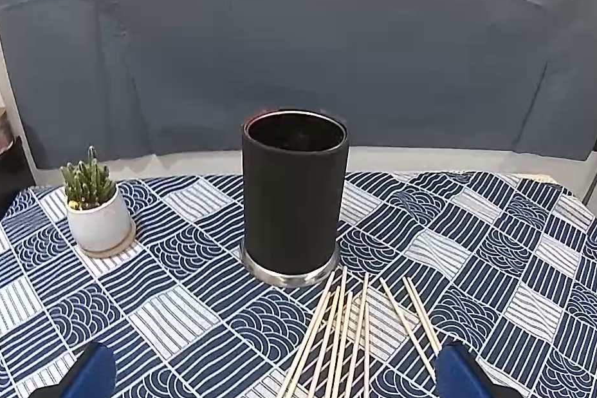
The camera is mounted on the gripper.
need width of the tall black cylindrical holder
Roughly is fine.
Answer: Around 10 cm, I'd say.
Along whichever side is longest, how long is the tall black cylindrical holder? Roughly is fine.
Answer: My estimate is 20 cm.
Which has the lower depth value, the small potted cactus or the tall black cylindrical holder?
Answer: Closer: the tall black cylindrical holder
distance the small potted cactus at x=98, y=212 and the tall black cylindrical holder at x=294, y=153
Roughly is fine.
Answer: My estimate is 24 cm.
